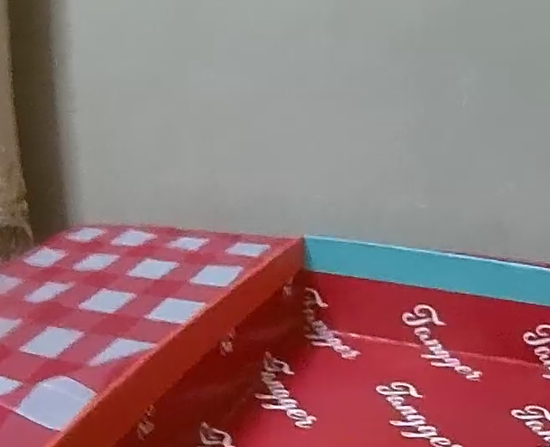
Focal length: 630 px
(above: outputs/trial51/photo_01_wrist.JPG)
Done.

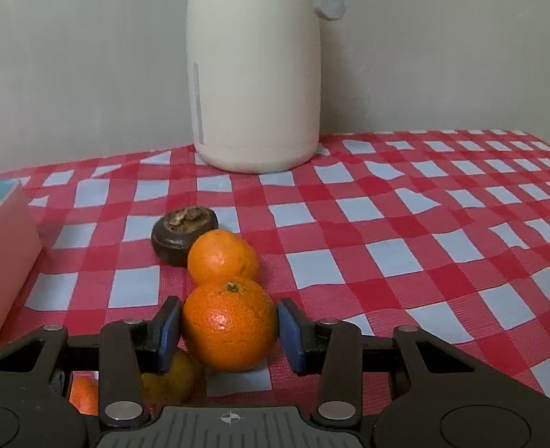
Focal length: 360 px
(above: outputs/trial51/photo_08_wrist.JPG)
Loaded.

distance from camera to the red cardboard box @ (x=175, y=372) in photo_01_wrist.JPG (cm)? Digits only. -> 24.3
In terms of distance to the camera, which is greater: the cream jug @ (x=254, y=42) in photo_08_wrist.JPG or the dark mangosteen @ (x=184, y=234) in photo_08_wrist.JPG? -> cream jug
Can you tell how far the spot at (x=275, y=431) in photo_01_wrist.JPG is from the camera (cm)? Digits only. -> 27.1
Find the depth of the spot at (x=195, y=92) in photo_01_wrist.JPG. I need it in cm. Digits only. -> 59.7
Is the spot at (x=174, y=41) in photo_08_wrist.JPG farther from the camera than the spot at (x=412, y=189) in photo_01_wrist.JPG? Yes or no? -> no
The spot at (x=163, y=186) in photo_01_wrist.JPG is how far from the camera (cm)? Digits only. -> 63.6
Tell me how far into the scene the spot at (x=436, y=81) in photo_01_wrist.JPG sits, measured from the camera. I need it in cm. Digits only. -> 51.7
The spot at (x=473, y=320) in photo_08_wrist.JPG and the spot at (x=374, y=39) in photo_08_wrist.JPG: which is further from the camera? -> spot at (x=374, y=39) in photo_08_wrist.JPG
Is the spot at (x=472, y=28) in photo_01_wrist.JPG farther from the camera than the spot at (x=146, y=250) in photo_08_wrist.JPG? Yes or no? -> yes
